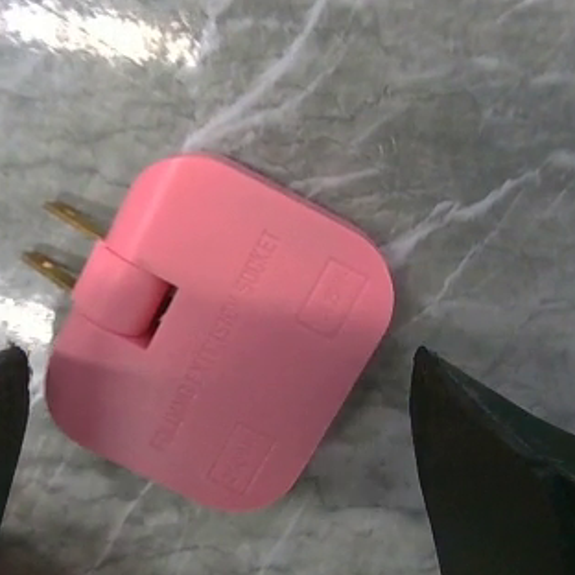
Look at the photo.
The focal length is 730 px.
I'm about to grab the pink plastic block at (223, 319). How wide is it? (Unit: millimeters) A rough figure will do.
57
